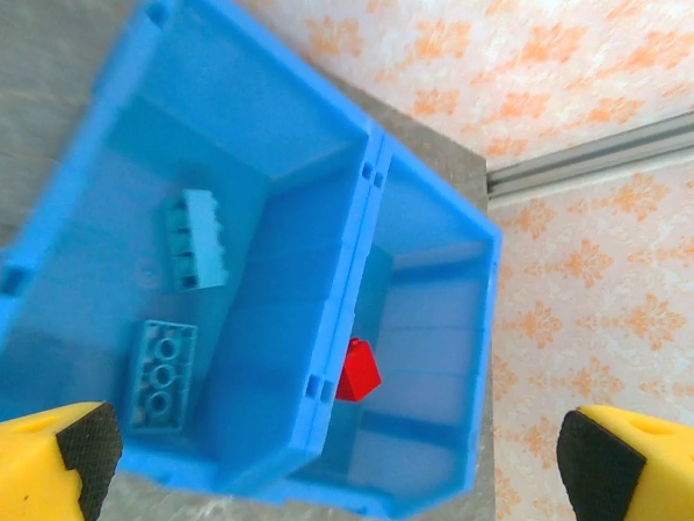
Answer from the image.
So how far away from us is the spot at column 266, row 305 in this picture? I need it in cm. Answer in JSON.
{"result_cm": 29.7}
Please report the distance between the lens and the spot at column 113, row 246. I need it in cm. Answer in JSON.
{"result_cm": 28.2}
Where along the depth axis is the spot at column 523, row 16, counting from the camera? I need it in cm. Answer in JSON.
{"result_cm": 37.0}
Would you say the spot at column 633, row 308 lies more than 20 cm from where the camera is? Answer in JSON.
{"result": true}
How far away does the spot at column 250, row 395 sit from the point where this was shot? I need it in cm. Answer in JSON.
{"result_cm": 26.6}
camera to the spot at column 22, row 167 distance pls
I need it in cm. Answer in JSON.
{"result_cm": 25.7}
